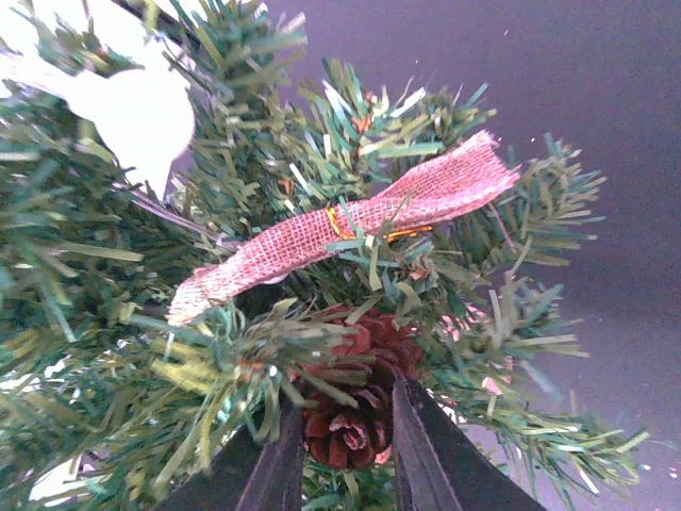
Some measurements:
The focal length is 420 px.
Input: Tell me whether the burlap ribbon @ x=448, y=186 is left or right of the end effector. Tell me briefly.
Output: Confirmed: right.
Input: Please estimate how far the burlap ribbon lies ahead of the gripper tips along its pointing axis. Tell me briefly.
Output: The burlap ribbon: 5.7cm.
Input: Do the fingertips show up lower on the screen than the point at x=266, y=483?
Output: No.
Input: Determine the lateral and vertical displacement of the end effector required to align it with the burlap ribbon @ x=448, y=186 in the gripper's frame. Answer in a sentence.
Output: You'd move 3.2cm to the right and 3.4cm up.
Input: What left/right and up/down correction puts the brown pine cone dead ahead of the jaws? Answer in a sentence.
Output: You'd go 0.0cm to the left and 0.8cm down.
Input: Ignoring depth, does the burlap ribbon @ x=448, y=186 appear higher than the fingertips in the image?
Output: Yes.
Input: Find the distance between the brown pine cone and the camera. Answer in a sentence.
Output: I'd say 9.7cm.
